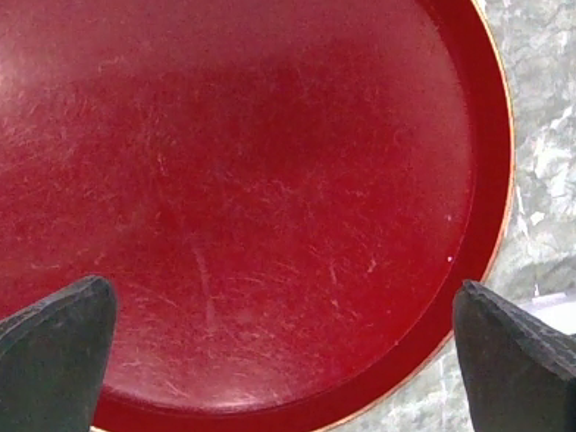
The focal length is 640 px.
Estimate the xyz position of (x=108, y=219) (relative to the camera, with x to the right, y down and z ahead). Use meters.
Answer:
(-0.091, 0.002, 0.323)

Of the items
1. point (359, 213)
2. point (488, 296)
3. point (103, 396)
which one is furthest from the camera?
point (359, 213)

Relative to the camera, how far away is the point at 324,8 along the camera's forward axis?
13.47 inches

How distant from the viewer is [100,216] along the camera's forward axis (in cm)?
32.3

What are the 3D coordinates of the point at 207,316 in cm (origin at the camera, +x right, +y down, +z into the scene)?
(-4.1, 5.2, 33.1)

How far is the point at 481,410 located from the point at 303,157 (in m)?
0.228

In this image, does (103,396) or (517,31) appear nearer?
(103,396)

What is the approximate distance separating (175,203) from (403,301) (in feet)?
0.438

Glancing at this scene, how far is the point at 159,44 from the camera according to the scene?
32.9 centimetres

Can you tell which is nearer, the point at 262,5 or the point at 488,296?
the point at 488,296

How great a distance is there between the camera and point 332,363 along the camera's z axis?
34.0 centimetres

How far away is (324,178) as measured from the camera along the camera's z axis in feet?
1.119

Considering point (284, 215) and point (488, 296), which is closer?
point (488, 296)

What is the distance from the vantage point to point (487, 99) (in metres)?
0.344

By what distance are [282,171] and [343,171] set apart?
3.3cm

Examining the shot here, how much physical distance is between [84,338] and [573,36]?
1.137ft

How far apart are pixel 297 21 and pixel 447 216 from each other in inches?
5.30

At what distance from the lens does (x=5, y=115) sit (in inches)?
12.44

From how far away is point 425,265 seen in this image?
349mm

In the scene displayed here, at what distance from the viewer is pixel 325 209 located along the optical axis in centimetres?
34.1

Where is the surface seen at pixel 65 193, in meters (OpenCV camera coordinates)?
(-0.111, -0.011, 0.320)

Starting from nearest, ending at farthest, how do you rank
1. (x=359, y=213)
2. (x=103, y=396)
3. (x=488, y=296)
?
(x=488, y=296)
(x=103, y=396)
(x=359, y=213)

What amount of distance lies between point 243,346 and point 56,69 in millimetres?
169
